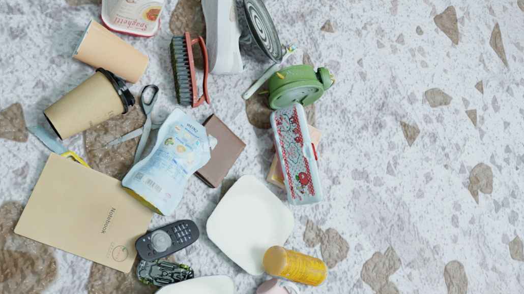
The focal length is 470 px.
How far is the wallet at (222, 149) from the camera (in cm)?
93.0
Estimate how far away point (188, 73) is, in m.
0.891
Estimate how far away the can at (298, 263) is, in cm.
92.2
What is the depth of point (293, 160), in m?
0.894
